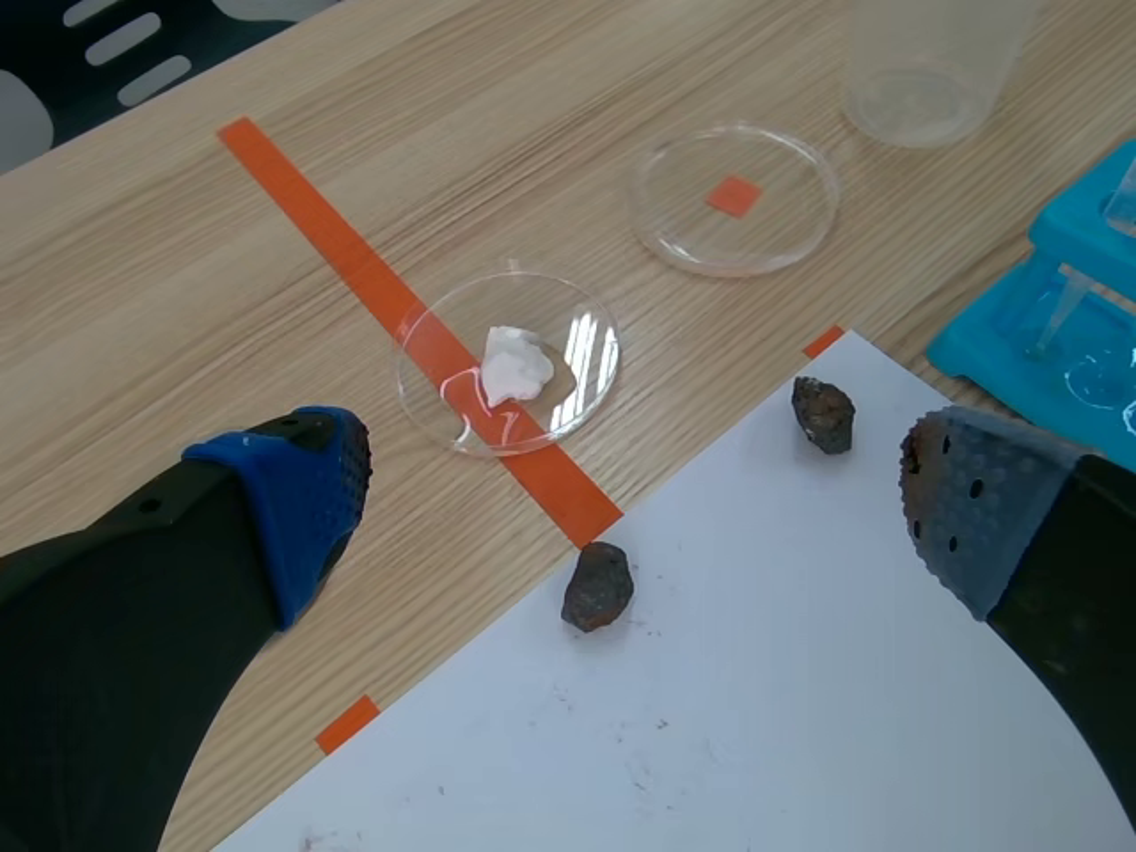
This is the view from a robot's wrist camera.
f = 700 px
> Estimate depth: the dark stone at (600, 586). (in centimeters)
21.0
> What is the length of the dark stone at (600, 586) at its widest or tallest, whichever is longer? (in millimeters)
28
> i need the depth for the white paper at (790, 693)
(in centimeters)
20.8
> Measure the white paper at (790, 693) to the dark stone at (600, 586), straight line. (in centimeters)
6.5
